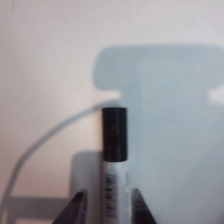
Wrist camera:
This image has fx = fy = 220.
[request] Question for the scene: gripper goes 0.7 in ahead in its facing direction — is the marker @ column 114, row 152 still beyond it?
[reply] yes
